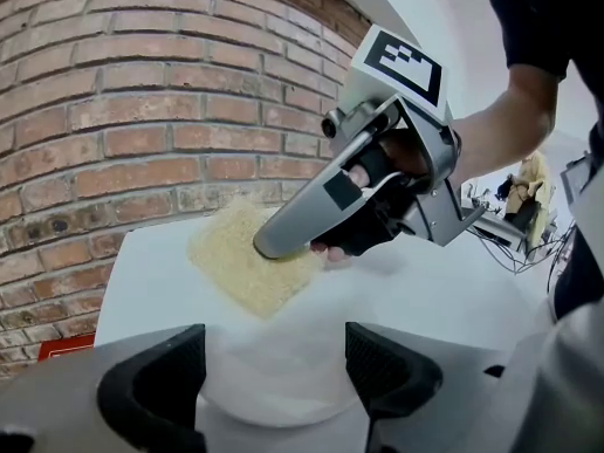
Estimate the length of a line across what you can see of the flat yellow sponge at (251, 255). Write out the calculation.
Actual size ≈ 8.9 cm
Endpoints: (214, 215), (290, 298)
Apparent size = √((290 − 214)² + (298 − 215)²) = 113 px
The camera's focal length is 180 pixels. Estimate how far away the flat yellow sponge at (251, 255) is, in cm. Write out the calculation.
Distance from the camera = focal length × actual size ÷ apparent size = 180 × 8.9 ÷ 113 = 14.2 cm
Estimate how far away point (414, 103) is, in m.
0.087
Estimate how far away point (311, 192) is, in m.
0.115
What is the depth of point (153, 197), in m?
0.285
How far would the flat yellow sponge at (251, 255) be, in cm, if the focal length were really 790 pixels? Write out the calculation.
Distance from the camera = focal length × actual size ÷ apparent size = 790 × 8.9 ÷ 113 = 62.2 cm
